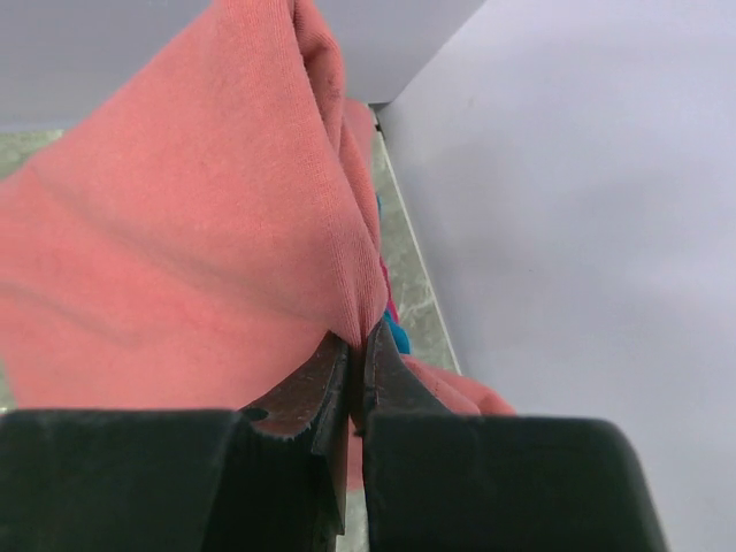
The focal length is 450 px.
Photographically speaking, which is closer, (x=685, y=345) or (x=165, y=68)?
(x=165, y=68)

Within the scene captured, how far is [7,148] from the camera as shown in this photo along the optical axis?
32.1 cm

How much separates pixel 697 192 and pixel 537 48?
15.4cm

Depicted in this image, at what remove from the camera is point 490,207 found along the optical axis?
41.3cm

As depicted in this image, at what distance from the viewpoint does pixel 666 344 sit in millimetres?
310

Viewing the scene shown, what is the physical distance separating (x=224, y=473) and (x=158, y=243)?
0.521 feet

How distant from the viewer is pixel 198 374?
0.182 meters

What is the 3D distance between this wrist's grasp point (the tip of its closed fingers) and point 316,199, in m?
0.046

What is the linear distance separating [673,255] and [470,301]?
0.204 meters

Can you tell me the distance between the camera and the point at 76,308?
19.2 centimetres

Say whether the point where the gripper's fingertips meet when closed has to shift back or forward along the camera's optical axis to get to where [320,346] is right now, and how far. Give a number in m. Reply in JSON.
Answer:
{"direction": "back", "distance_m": 0.033}

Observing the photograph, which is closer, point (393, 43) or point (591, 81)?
point (591, 81)

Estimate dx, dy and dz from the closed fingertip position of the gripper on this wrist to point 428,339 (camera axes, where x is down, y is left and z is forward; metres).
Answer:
(0.049, -0.057, 0.311)

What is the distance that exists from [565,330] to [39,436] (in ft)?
1.288

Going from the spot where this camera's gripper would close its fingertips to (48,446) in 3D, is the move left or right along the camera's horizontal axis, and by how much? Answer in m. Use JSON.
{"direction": "left", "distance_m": 0.018}

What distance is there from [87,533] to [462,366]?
49.1 centimetres

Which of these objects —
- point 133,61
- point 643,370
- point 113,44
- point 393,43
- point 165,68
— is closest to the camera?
point 165,68

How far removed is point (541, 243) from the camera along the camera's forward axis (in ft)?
1.235

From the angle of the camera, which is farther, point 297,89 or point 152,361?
point 152,361

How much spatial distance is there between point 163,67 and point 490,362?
39.5 cm

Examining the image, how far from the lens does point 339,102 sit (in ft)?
0.550

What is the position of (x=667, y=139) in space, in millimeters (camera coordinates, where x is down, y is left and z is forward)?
(-83, -180, 277)

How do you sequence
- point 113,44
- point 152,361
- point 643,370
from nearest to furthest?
point 152,361
point 113,44
point 643,370

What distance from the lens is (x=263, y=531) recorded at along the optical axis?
0.142ft

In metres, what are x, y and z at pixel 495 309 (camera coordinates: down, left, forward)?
(0.035, -0.115, 0.441)

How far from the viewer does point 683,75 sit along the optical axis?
0.261m

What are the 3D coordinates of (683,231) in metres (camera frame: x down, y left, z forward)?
(-0.026, -0.193, 0.283)
